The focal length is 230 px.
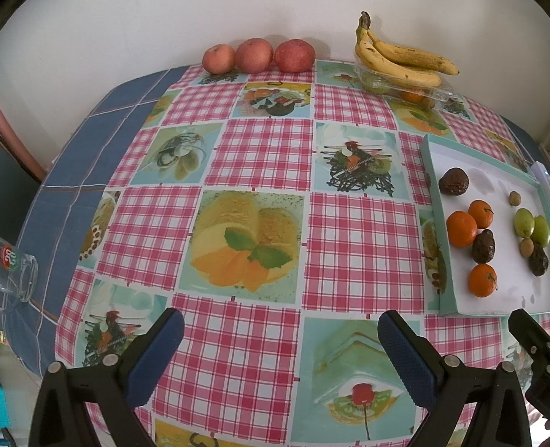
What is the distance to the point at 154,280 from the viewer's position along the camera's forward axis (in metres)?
0.214

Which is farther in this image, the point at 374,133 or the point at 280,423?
the point at 374,133

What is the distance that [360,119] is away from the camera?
0.301m

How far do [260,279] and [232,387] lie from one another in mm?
103

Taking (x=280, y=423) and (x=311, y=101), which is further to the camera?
(x=311, y=101)

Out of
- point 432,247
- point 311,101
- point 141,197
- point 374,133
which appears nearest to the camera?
point 432,247

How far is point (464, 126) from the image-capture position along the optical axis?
1.013ft

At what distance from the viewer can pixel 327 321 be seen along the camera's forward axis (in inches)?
7.35

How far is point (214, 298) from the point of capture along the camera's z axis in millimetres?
203

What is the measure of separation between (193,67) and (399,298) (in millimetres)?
616

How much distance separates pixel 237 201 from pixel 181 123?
0.632ft

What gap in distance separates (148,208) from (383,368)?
306 millimetres

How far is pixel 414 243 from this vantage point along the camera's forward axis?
21.6cm

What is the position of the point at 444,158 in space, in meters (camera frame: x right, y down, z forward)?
(0.244, -0.101, 0.265)

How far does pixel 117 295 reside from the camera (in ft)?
0.677

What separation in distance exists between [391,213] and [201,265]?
0.207 m

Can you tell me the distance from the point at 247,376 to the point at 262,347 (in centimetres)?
3.0

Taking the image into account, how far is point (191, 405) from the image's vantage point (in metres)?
0.148

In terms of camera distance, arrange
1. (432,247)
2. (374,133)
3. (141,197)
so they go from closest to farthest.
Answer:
(432,247), (141,197), (374,133)

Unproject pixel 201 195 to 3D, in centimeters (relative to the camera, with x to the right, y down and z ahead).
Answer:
(-8.4, -3.3, 25.8)

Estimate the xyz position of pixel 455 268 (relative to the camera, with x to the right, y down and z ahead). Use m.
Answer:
(0.196, 0.045, 0.195)

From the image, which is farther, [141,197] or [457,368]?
[141,197]

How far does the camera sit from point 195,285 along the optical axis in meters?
0.210
